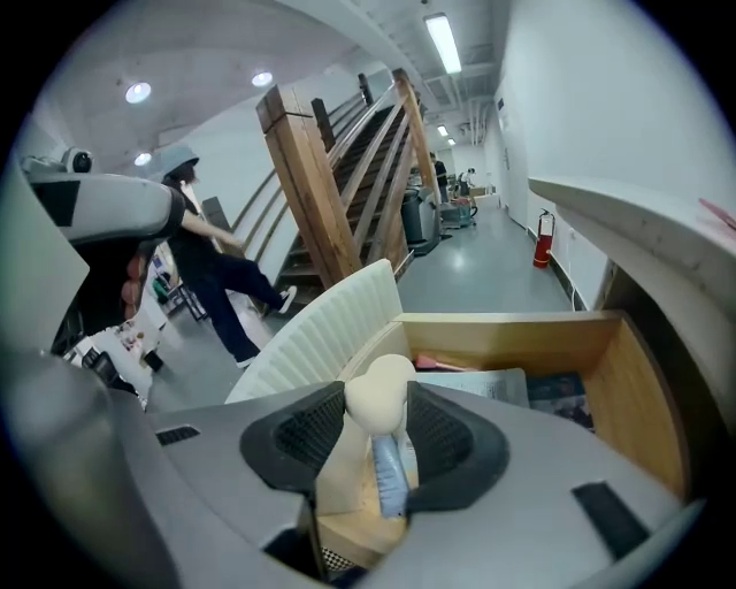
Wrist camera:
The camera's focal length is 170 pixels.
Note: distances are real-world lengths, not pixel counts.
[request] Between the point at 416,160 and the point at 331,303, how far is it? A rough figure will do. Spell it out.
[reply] Two thousand six hundred twenty-nine millimetres
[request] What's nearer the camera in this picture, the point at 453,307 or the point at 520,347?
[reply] The point at 520,347
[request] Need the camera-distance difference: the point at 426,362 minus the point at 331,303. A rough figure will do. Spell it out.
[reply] Fifty-six millimetres
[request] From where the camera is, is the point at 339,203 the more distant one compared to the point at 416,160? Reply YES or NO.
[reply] NO
